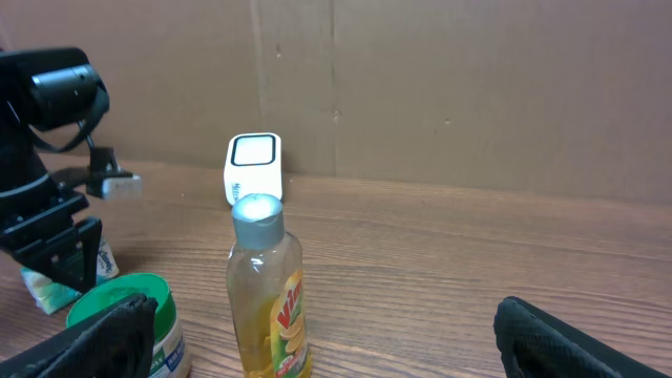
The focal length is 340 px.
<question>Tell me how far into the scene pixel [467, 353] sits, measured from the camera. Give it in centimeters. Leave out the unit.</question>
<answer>29.7</answer>
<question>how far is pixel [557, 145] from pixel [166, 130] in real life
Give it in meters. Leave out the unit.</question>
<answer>0.744</answer>
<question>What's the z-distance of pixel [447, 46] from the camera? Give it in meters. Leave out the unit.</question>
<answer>0.514</answer>
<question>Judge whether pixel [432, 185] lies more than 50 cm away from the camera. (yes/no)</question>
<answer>Yes</answer>
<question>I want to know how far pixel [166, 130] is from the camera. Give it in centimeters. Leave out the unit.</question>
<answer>73.6</answer>
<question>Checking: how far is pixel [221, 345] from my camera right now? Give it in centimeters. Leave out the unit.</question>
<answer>30.9</answer>
